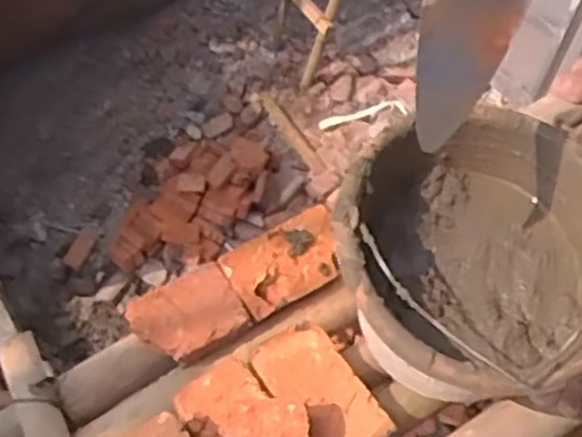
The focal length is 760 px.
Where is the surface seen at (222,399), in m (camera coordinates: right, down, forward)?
(-0.063, 0.167, 0.700)

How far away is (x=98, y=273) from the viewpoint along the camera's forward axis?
109.76 inches

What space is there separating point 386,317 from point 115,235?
228.9 cm

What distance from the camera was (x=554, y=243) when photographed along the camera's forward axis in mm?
730

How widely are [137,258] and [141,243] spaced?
0.064m

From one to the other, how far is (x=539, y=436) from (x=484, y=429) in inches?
2.08

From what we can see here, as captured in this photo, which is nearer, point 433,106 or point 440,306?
point 433,106

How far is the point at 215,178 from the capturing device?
2924 mm

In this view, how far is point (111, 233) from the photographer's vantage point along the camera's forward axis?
282.8cm

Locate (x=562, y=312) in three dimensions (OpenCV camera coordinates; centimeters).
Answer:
(24.5, 8.5, 68.1)

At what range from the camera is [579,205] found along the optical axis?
2.306ft

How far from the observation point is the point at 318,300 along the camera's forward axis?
0.794m

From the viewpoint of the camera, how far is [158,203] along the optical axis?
9.412 feet

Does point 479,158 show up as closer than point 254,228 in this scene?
Yes

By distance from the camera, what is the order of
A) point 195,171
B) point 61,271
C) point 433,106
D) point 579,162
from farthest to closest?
point 195,171 → point 61,271 → point 579,162 → point 433,106

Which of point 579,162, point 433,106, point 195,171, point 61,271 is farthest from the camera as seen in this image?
point 195,171

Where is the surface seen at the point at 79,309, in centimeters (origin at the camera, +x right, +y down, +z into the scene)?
(-73.6, 31.8, 264.9)

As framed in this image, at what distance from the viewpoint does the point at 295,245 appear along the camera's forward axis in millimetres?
790

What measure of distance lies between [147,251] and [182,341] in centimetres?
206.5

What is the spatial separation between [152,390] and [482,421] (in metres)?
0.318

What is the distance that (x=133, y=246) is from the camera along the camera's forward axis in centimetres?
275.2

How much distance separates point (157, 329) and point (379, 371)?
0.749 ft

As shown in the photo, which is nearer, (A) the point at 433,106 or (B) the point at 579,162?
(A) the point at 433,106
